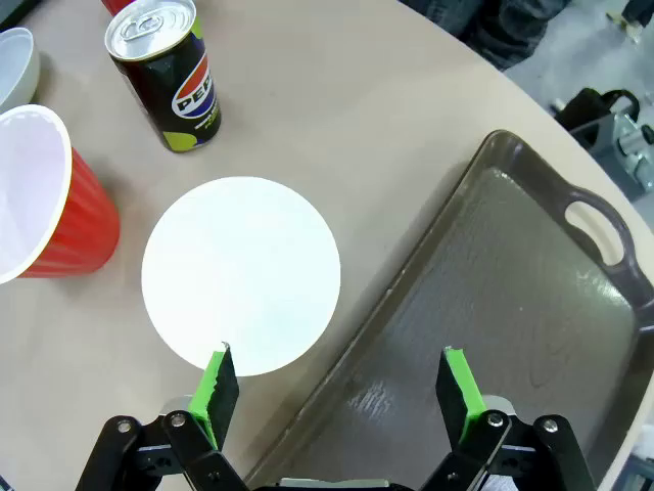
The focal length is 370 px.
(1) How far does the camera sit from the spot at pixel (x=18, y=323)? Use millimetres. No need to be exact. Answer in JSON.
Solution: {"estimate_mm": 216}
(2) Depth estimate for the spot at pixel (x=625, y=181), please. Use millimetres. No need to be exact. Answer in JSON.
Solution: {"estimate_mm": 937}
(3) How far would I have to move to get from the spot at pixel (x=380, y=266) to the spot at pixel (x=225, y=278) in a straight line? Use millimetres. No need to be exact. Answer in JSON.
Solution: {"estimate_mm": 112}
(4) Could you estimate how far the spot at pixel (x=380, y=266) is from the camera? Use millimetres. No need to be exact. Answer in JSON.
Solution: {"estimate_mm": 260}
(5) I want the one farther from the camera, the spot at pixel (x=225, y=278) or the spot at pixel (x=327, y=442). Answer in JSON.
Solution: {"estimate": "spot at pixel (x=327, y=442)"}
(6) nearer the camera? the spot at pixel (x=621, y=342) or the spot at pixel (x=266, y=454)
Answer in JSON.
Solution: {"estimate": "spot at pixel (x=266, y=454)"}
